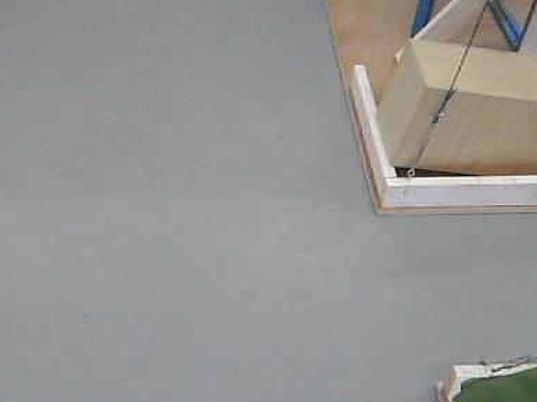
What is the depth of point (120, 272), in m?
1.68
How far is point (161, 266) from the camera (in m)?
1.70
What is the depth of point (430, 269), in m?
1.68
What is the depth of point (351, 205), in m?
1.82
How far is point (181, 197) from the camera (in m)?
1.86
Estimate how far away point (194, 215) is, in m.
1.81
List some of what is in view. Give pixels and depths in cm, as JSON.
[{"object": "beige wooden box", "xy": [443, 103], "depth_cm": 166.4}]
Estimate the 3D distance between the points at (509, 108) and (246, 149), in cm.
71.0
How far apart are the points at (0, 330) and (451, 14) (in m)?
1.61
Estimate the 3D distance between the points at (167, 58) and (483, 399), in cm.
155.0
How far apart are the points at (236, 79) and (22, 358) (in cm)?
119.1
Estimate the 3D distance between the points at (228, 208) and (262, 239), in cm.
14.8
